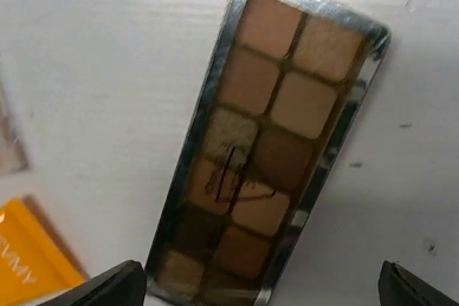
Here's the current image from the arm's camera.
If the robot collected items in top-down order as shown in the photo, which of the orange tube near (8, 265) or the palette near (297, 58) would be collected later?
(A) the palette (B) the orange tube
(B)
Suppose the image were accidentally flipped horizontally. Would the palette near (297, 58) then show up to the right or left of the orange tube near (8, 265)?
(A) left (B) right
(A)
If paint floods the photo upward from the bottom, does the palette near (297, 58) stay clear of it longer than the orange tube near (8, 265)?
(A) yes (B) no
(A)
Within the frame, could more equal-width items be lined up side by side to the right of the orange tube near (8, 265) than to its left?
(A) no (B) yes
(B)
